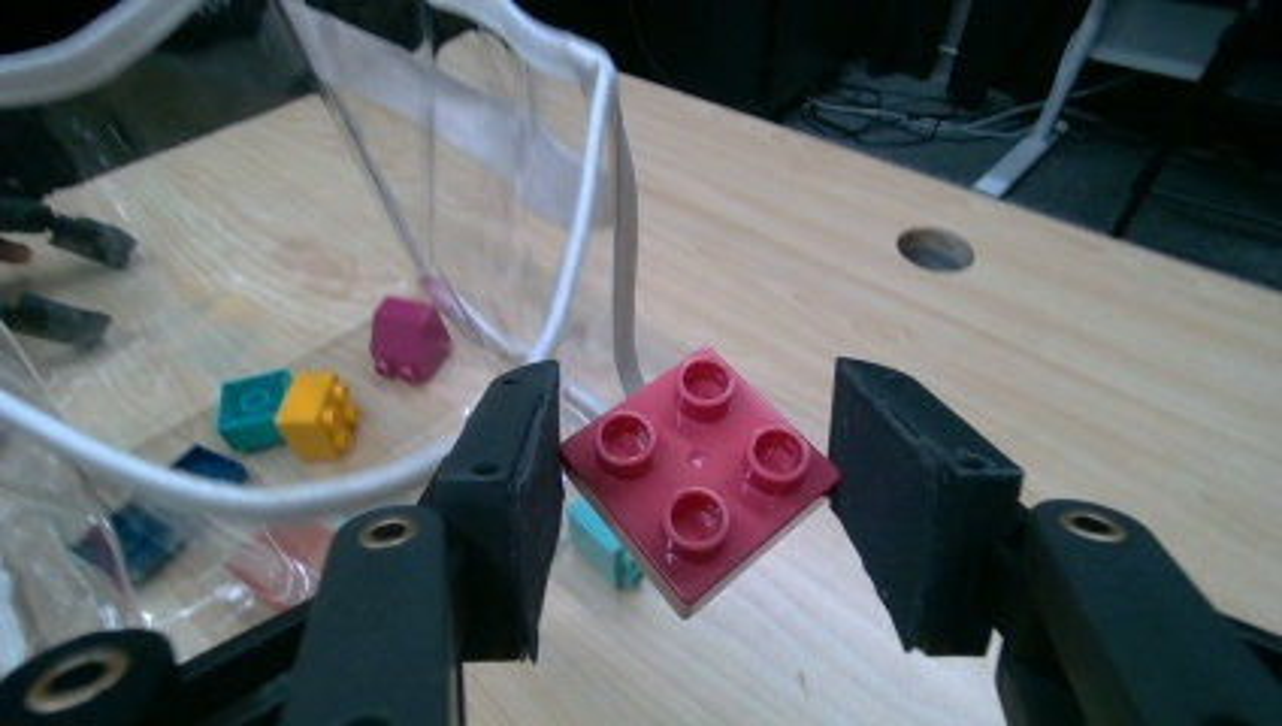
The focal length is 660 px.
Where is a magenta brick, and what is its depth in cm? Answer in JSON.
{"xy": [699, 476], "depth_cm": 9.3}
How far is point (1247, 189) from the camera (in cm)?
163.1
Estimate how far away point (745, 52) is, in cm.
163.9
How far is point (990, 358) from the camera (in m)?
0.36
